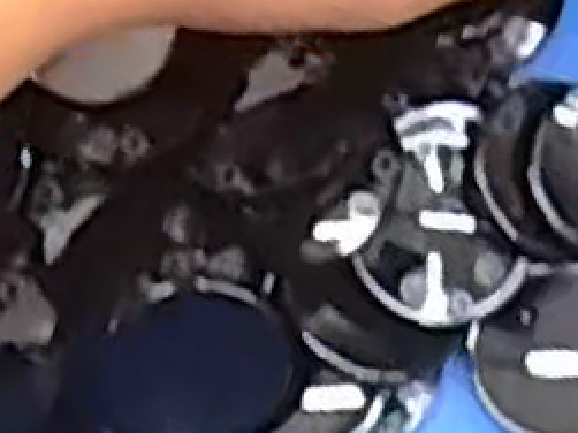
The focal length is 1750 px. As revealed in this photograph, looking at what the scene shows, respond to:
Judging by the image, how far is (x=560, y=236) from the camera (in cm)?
36.0

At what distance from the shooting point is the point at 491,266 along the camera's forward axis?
36.3 centimetres

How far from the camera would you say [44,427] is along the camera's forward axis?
1.219 ft

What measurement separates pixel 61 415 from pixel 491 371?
0.089 meters

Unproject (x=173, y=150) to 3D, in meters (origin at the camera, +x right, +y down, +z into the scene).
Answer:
(-0.024, -0.014, 0.364)

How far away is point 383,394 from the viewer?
36.6 centimetres

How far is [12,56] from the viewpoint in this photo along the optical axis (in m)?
0.275

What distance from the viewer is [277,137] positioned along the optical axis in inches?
15.16

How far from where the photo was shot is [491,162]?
1.186 ft

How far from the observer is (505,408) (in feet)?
1.181

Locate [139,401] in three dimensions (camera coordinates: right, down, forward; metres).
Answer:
(-0.031, 0.038, 0.369)

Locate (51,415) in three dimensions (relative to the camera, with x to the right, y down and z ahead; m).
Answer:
(-0.049, 0.041, 0.368)

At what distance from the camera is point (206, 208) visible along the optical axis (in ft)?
1.193
